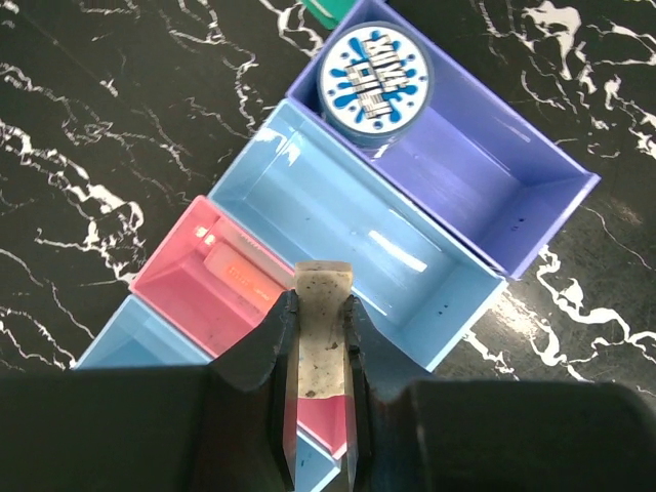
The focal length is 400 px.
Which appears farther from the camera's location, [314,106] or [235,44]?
[235,44]

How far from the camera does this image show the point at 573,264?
30.1 cm

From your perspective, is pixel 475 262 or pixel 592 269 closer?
pixel 475 262

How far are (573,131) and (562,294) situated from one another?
12.2 cm

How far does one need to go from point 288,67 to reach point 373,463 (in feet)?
0.939

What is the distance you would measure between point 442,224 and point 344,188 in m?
0.089

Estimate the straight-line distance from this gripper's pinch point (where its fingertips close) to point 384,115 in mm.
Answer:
123

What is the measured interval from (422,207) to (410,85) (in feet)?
0.223

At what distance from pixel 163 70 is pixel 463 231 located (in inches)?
10.02

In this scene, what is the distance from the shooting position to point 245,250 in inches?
11.51

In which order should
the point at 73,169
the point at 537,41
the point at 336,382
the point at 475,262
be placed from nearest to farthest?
the point at 336,382 → the point at 475,262 → the point at 537,41 → the point at 73,169

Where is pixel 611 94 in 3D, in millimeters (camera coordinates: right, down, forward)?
(204, -112, 286)

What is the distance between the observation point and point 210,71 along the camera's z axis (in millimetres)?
296

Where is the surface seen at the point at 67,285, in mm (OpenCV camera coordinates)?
(-212, 29, 319)

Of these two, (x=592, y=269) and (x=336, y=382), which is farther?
(x=592, y=269)

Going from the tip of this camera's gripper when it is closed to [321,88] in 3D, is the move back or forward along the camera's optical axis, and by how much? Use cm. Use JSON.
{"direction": "forward", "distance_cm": 7.2}

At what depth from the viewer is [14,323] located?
0.325 meters

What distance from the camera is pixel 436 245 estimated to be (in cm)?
29.9

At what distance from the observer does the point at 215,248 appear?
0.964 feet

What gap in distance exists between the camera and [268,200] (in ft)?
0.983

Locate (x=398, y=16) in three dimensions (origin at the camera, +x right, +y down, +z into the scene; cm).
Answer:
(3.8, -12.9, 22.0)

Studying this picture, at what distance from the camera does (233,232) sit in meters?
0.290

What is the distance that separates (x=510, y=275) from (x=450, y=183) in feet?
0.309

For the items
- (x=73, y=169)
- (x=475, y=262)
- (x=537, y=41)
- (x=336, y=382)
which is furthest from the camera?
(x=73, y=169)

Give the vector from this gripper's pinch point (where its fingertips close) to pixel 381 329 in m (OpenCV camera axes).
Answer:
(0.041, 0.041, 0.152)

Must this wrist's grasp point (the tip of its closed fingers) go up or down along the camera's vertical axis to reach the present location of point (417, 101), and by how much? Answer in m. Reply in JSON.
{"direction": "up", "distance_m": 0.101}

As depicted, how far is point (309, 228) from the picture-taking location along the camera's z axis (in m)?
0.301
